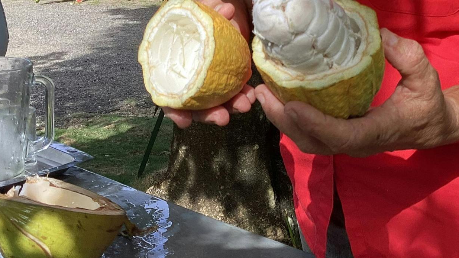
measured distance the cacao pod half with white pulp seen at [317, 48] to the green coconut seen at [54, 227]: 27.8 cm.
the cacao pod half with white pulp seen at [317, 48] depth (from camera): 82.4 cm.
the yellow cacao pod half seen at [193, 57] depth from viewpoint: 93.9 cm.
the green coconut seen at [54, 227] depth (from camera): 88.3 cm.
